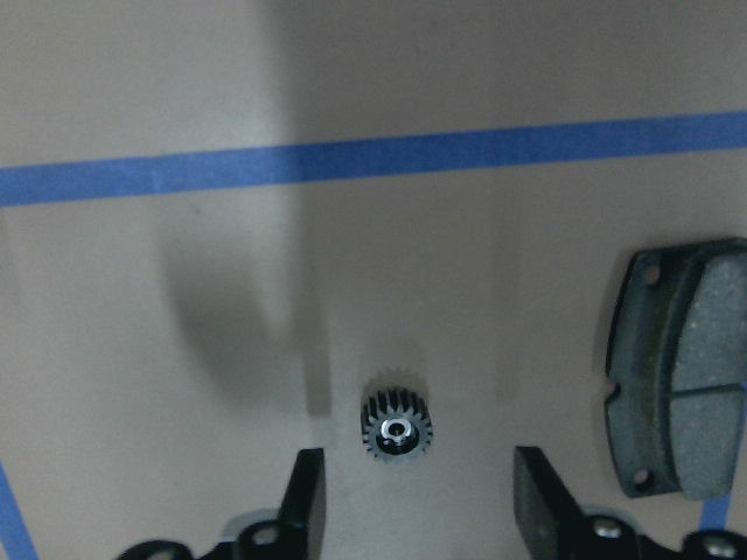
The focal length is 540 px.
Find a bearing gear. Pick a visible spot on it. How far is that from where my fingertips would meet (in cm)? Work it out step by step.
Where the fingertips would meet: at (418, 476), depth ≈ 16.0 cm
Bearing gear: at (395, 420), depth ≈ 16.3 cm
Forward = object depth - fingertip depth = 16.3 - 16.0 = 0.3 cm
Right of the fingertips ≈ -0.7 cm
Down from the fingertips ≈ -1.6 cm
Straight-line distance = sqrt(forward^2 + right^2 + down^2) = sqrt(0.3^2 + (-0.7)^2 + (-1.6)^2) = 1.8 cm
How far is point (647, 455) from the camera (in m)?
0.178
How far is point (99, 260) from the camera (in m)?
0.149
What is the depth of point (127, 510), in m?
0.178
